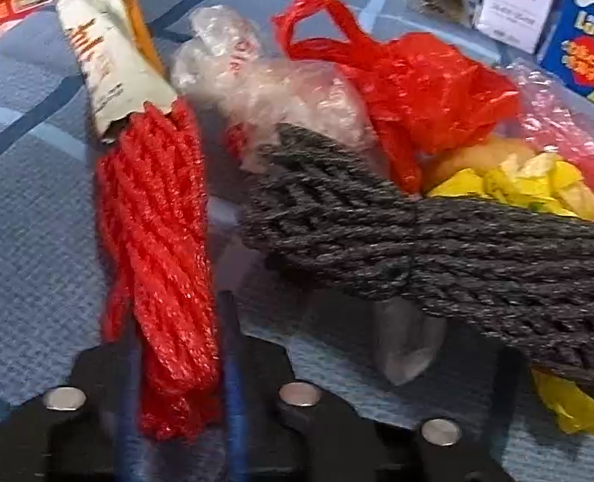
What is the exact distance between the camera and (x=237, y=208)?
6.73 inches

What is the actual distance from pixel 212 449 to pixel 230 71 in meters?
0.136

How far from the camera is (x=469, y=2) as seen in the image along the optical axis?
0.359 m

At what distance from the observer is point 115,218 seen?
12.9cm

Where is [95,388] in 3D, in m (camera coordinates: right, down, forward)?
(-0.036, 0.028, 0.079)

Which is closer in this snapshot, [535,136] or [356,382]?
[356,382]

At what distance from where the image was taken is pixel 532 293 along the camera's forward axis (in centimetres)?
11.0

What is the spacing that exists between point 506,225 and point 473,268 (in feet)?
0.047

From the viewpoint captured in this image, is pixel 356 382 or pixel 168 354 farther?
pixel 356 382

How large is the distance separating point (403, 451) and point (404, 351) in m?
0.066

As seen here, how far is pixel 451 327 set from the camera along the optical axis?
0.505ft

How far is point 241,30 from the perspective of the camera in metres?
0.184

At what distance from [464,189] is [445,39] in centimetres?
19.7

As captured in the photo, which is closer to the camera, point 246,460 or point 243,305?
point 246,460

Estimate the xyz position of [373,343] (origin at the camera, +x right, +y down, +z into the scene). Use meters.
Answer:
(0.025, 0.033, 0.147)

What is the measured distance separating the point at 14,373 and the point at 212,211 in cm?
8.9

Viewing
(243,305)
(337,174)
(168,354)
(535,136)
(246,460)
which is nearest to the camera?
(246,460)

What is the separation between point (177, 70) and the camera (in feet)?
0.595

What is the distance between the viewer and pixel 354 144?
6.19 inches

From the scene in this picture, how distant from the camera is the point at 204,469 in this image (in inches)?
4.24

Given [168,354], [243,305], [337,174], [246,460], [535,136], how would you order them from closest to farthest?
[246,460], [168,354], [337,174], [243,305], [535,136]

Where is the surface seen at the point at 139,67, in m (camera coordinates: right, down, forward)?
(-0.063, -0.072, 0.175)
